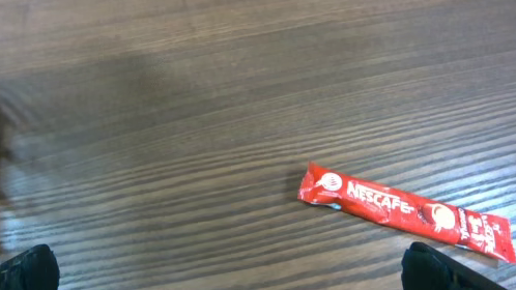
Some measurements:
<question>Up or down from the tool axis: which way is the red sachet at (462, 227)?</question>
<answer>down</answer>
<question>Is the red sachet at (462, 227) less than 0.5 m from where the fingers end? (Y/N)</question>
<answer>Y</answer>
